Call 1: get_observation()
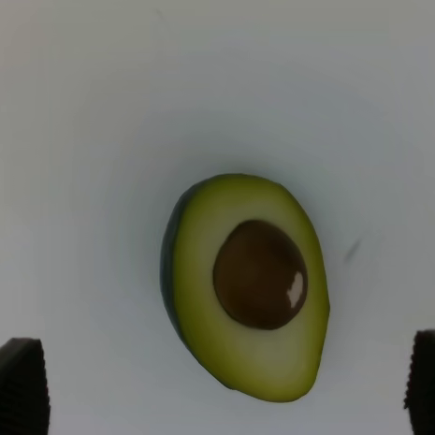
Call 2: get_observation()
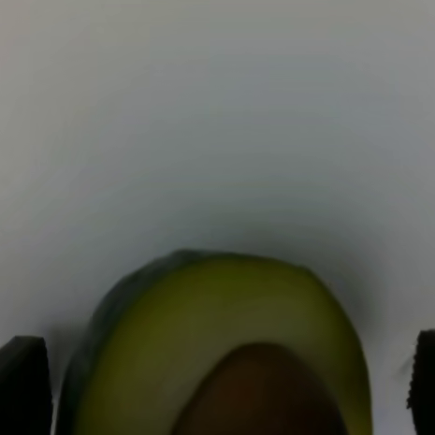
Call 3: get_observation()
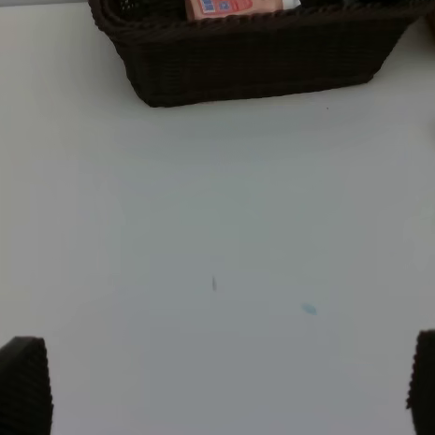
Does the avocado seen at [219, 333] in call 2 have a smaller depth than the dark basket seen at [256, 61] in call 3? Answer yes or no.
yes

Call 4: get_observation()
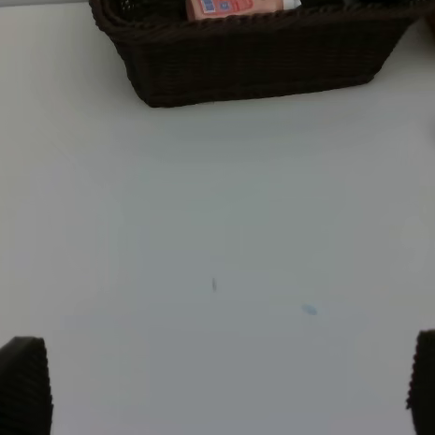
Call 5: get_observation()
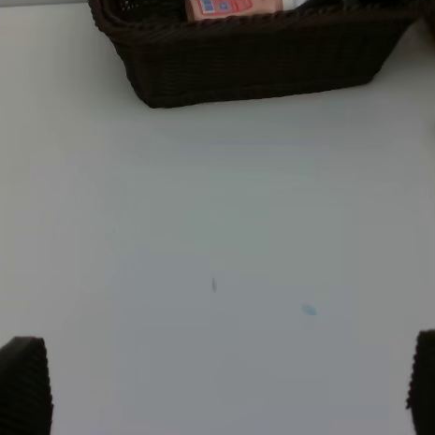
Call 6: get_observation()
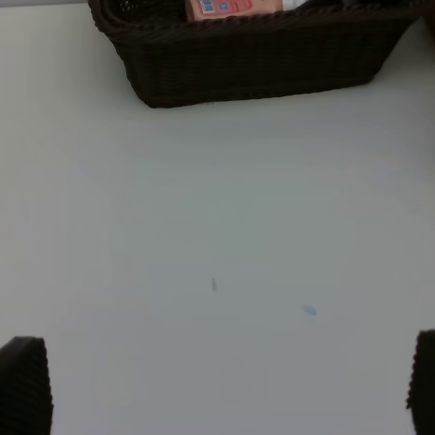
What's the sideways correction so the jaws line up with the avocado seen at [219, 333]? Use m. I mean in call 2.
left by 0.003

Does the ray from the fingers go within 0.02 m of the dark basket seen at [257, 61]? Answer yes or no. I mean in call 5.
no

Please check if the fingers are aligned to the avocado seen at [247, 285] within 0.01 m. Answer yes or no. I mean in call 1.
no

